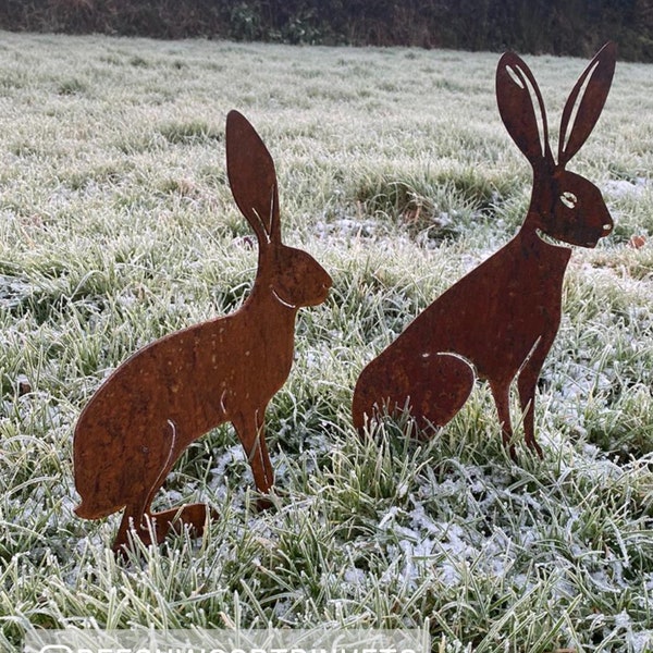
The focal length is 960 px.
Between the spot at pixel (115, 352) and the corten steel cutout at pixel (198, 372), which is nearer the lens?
Checking the corten steel cutout at pixel (198, 372) against the spot at pixel (115, 352), the one with less depth is the corten steel cutout at pixel (198, 372).

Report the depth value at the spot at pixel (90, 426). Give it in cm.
The distance between the lens and the spot at pixel (90, 426) is 91.0 cm.

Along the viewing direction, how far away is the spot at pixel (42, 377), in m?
In this image, the depth of the spot at pixel (42, 377) is roughly 1.248 m.

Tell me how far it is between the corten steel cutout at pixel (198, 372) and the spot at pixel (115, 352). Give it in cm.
The distance separating the corten steel cutout at pixel (198, 372) and the spot at pixel (115, 352) is roughly 39.6 cm.

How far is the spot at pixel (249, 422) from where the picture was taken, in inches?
From where the picture was taken, the spot at pixel (249, 422) is about 39.6 in away.

